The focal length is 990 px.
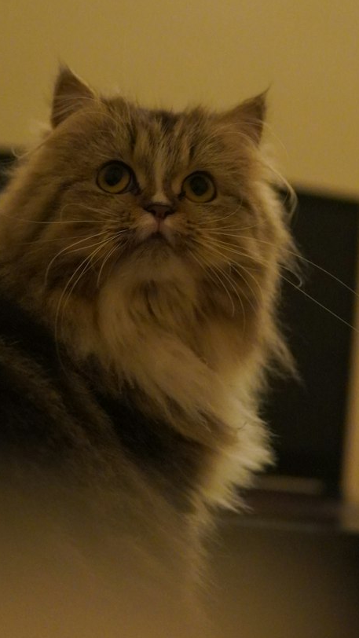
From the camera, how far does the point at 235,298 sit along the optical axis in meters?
1.32

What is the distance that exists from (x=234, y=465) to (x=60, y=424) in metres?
0.51

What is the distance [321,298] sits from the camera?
2.44 m

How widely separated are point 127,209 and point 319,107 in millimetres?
1950

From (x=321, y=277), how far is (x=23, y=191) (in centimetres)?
118

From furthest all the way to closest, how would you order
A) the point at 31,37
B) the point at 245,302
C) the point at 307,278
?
1. the point at 31,37
2. the point at 307,278
3. the point at 245,302

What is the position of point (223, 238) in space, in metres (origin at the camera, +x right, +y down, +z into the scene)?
(0.06, -0.11, 1.30)

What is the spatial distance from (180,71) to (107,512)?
88.6 inches

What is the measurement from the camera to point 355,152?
3.09 m

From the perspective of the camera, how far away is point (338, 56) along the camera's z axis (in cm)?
306

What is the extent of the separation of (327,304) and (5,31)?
1.21 metres

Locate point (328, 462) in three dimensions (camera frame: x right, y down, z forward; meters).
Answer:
(0.36, 0.34, 2.45)

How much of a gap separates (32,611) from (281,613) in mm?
1108

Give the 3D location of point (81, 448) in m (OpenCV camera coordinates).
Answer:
(-0.09, 0.11, 0.89)

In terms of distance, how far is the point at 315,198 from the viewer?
237 centimetres

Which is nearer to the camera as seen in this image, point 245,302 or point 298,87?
point 245,302

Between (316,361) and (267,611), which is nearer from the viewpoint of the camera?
(267,611)

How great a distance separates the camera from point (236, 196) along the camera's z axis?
1344mm

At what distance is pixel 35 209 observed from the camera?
50.5 inches

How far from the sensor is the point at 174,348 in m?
1.24

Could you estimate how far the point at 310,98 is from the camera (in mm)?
3038

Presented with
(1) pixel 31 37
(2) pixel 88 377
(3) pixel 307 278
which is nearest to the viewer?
(2) pixel 88 377

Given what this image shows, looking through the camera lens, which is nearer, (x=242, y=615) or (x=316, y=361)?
(x=242, y=615)
